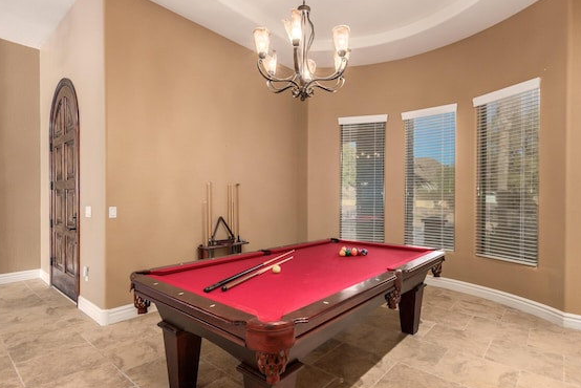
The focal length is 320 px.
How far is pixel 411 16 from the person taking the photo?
4107mm

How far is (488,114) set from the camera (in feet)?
13.2

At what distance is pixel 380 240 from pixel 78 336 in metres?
3.96

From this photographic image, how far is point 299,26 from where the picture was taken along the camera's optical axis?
263cm

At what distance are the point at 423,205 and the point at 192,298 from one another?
3.92 metres

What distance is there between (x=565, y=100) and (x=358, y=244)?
8.16 ft

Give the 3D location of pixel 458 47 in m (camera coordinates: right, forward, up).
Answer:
(2.25, 4.31, 1.95)

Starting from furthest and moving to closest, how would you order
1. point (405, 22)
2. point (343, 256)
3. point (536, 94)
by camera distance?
point (405, 22) > point (536, 94) > point (343, 256)

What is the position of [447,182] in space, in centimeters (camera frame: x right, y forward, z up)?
(219, 445, 15)

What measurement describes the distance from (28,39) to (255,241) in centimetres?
421

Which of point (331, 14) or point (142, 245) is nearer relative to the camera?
point (142, 245)

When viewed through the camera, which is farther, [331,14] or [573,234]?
[331,14]

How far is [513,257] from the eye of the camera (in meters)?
3.70

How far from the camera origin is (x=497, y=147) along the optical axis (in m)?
3.92

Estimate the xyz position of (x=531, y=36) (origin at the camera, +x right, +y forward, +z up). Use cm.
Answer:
(265, 356, 173)

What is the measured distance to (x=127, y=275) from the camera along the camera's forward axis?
3.24m

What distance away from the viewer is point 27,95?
15.7 ft

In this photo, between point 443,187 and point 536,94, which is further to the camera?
point 443,187

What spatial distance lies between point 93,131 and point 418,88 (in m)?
4.20

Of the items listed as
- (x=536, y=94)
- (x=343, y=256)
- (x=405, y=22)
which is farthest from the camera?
(x=405, y=22)

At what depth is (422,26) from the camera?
4146 mm

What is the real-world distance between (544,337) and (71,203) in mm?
5113

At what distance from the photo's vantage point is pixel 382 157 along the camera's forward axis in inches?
196
